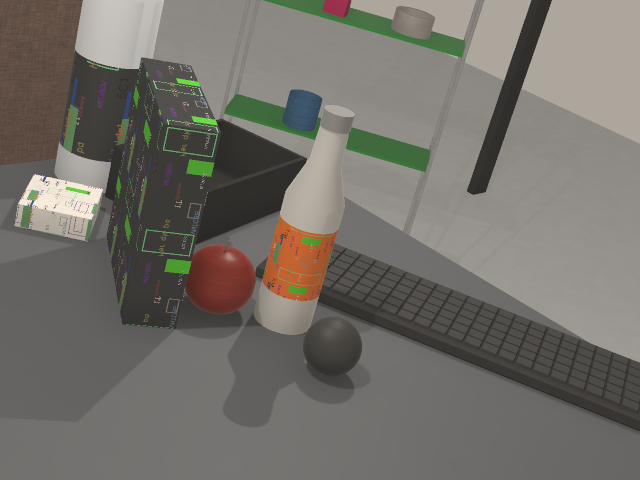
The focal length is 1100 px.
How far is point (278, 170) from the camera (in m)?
1.331
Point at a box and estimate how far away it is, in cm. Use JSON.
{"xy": [160, 192], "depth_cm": 98.7}
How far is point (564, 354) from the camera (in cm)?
118.3
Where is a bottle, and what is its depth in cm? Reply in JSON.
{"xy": [306, 231], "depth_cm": 105.6}
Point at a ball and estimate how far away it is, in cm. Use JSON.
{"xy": [332, 346], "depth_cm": 101.9}
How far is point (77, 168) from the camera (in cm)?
127.7
